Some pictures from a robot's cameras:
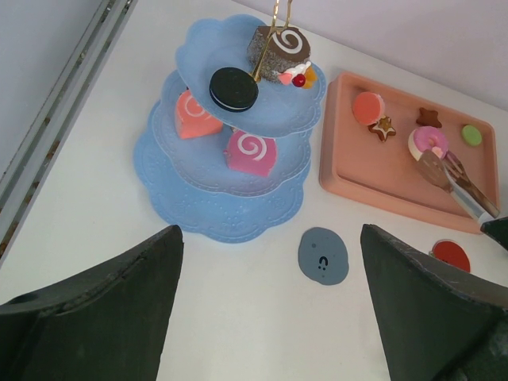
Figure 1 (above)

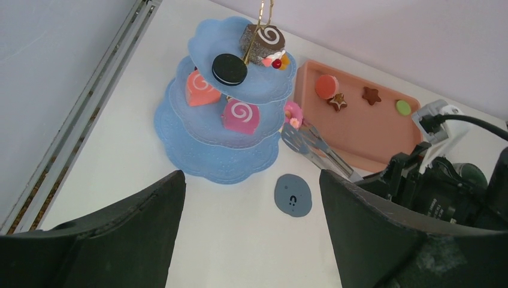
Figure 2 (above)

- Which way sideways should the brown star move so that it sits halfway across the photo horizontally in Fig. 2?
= left
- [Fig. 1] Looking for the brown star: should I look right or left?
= right
